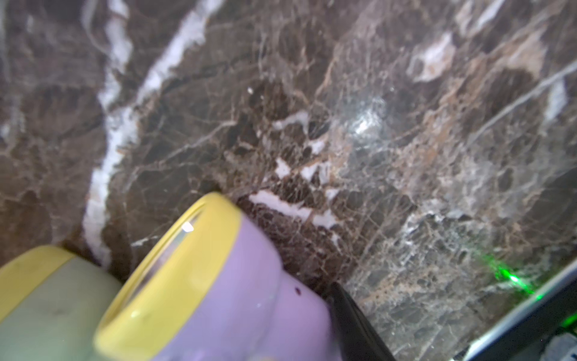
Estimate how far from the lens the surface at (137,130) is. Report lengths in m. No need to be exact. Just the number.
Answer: 0.07
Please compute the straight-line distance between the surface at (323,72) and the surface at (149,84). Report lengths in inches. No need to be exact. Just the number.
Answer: 2
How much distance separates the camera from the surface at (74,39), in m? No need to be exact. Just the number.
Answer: 0.06
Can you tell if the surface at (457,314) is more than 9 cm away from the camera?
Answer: yep
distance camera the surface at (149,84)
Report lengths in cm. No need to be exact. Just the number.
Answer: 7
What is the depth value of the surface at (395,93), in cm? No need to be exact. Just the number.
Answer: 7
